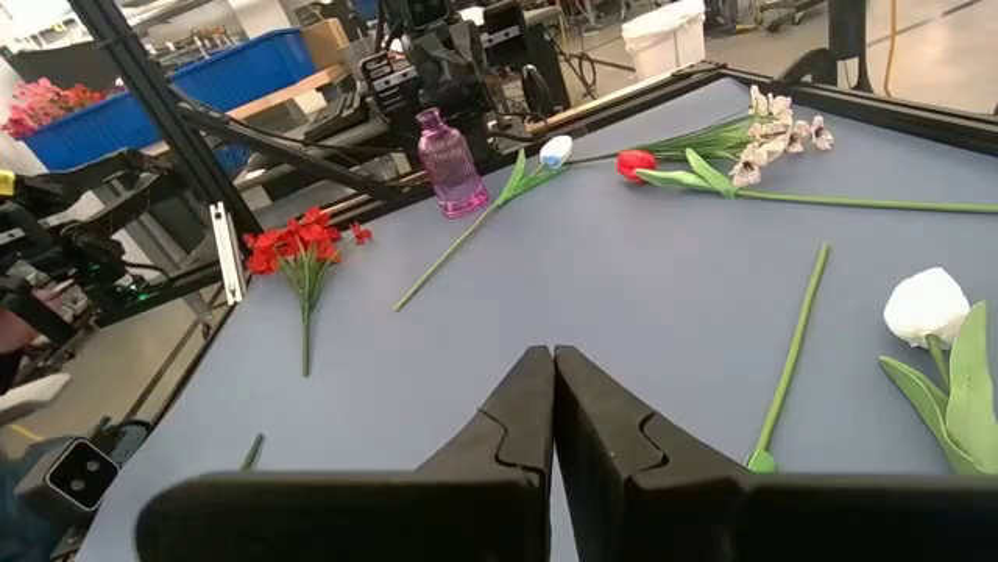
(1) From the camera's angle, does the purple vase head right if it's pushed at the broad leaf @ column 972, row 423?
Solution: Yes.
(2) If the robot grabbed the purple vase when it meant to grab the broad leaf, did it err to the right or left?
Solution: Left.
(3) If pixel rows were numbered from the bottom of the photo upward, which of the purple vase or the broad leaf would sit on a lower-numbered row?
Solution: The broad leaf.
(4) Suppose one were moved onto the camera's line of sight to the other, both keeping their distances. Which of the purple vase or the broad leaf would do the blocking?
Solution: The broad leaf.
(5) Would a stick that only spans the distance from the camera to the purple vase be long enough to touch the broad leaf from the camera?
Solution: Yes.
